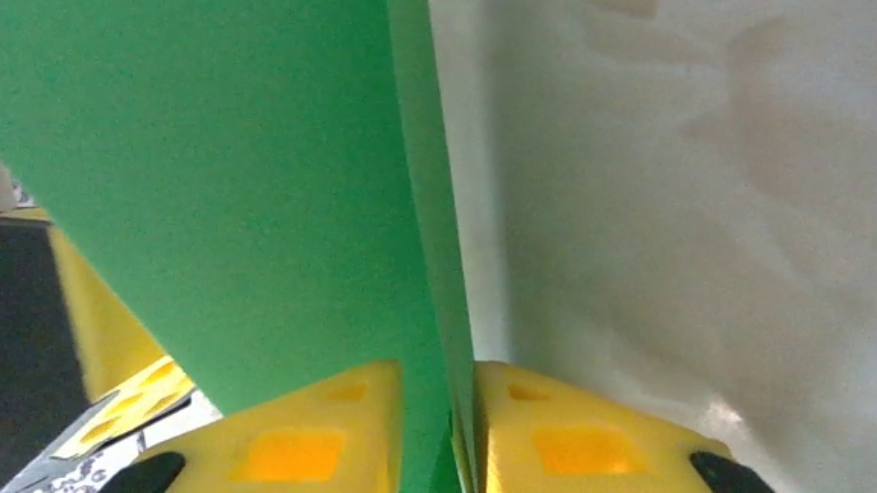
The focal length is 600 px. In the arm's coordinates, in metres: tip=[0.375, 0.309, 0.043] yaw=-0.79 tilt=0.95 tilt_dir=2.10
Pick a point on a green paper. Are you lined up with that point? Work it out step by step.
Green paper: at (186, 89)
Going straight down, the gripper lands at: (569, 330)
Offset right in the picture ≈ -0.026 m
Offset up in the picture ≈ 0.047 m
Picture right, in the arm's axes = (cos(yaw), sin(yaw)) = (cos(-0.79), sin(-0.79)) = (0.704, -0.710)
Picture up, in the arm's axes = (-sin(yaw), cos(yaw)) = (0.710, 0.704)
Move = offset right × picture right + offset up × picture up = -0.026 × (0.704, -0.710) + 0.047 × (0.710, 0.704) = (0.015, 0.052) m
Goal = tip + move = (0.375, 0.309) + (0.015, 0.052) = (0.390, 0.361) m
Length of the move = √(0.015² + 0.052²) = 0.054 m
Lined up (within 0.02 m)? 0.054 ≥ 0.02, so no
